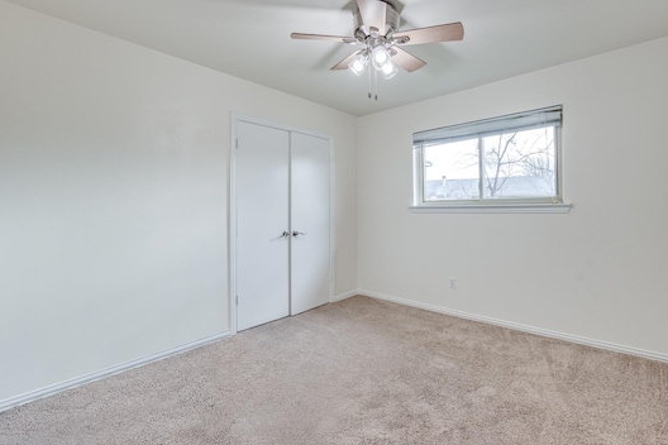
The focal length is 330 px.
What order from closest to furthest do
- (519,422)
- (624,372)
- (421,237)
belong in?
(519,422) → (624,372) → (421,237)

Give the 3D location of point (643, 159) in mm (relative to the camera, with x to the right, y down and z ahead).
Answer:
(2361, -479, 2314)

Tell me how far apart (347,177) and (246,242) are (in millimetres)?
1625

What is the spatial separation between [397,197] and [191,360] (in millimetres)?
2643

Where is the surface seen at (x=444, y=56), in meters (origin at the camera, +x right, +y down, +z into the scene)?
(0.90, -1.35, 2.53)

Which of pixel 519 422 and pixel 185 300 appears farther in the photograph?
pixel 185 300

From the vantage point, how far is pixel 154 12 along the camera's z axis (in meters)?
2.10

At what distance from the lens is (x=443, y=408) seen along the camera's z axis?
1953 mm

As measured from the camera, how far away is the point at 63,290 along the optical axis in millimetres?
2322

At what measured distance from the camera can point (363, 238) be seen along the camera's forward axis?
439 centimetres

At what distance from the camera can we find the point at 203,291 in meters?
3.01

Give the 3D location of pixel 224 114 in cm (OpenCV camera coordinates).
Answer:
(-100, -101, 309)

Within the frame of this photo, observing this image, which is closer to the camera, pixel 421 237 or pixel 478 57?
pixel 478 57

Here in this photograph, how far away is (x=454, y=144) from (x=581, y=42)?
145cm

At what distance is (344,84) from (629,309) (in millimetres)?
3089

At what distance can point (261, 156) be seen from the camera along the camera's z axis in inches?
133

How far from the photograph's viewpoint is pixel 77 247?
2363 millimetres

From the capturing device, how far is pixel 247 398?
85.5 inches

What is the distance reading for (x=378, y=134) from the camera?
4.13 meters

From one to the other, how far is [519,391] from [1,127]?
3.54 m

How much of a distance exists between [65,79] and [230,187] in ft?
4.43

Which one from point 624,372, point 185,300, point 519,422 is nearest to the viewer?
point 519,422

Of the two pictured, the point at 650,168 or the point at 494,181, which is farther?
the point at 494,181
